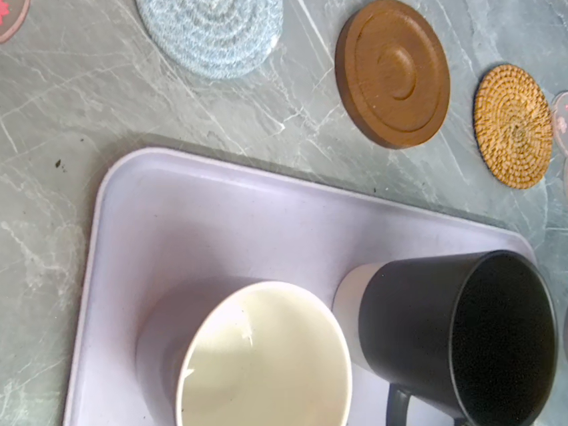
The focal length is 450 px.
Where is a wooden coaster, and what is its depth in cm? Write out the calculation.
Location: (390, 57)
Edge pixels: (371, 3), (413, 145)
Span in the image = √((413 - 371)² + (145 - 3)²) = 148 px
Actual span ≈ 10.7 cm
Depth = focal length × actual span / span in the image = 450 × 10.7 / 148 = 32.5 cm
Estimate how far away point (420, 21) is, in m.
0.361
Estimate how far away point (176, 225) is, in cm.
27.0
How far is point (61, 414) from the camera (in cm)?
23.9
